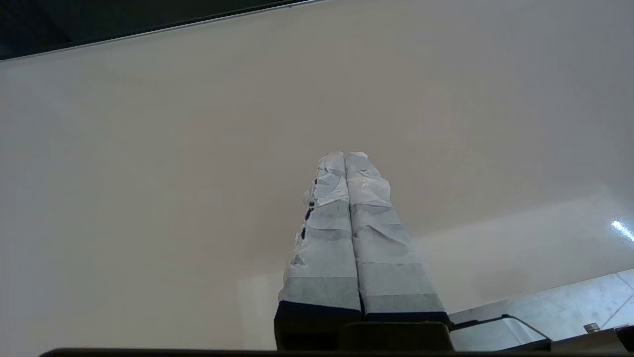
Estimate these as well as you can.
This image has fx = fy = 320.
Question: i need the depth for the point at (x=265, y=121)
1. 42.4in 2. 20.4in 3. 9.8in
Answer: 3

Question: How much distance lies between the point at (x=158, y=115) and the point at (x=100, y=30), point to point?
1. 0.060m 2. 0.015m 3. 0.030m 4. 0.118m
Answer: 4

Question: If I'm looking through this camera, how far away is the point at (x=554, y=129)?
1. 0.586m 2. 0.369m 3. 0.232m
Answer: 3

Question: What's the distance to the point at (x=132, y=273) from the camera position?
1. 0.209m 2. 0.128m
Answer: 1

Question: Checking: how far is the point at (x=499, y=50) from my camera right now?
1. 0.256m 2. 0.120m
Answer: 1

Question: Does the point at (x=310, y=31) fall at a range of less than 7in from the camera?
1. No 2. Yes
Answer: 1

